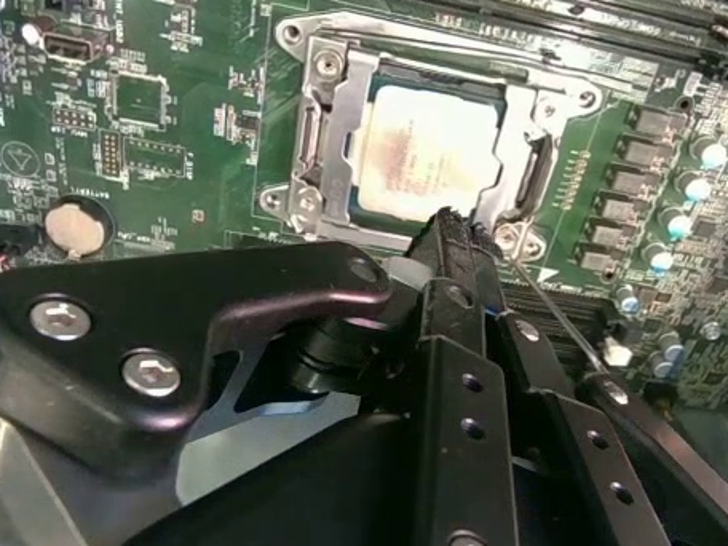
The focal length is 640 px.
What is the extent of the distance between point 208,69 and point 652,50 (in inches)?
5.35

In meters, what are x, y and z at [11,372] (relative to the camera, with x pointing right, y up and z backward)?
(-0.036, -0.010, -0.067)

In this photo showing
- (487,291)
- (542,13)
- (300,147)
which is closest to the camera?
(487,291)

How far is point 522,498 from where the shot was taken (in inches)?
3.25

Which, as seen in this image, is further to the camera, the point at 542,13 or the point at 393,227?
the point at 393,227

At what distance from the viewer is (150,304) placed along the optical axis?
0.265 ft

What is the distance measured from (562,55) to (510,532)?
0.162 meters

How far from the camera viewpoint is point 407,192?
209 millimetres

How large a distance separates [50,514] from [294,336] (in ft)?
0.152

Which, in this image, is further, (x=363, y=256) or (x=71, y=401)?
(x=363, y=256)

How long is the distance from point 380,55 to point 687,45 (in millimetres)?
93

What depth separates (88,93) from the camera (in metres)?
0.207

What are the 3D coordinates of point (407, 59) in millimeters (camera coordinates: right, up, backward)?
(13, 64, -191)

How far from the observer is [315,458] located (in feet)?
0.248

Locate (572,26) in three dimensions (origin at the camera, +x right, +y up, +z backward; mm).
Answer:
(62, 73, -185)

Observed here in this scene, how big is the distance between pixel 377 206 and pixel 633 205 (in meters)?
0.089

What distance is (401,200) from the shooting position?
0.211 meters

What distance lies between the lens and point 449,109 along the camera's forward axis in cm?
19.4

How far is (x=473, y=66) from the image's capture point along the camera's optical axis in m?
0.192

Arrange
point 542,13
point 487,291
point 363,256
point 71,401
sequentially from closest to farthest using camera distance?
point 71,401 < point 363,256 < point 487,291 < point 542,13

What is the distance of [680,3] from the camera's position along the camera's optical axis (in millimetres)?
179

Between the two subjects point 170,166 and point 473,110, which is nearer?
point 473,110
